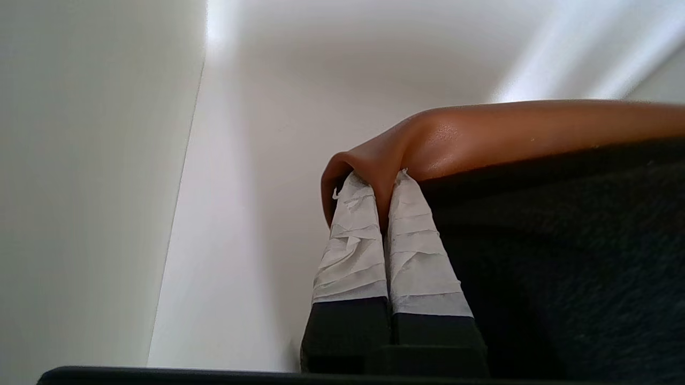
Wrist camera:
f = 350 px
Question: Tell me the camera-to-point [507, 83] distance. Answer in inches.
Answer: 22.5 inches

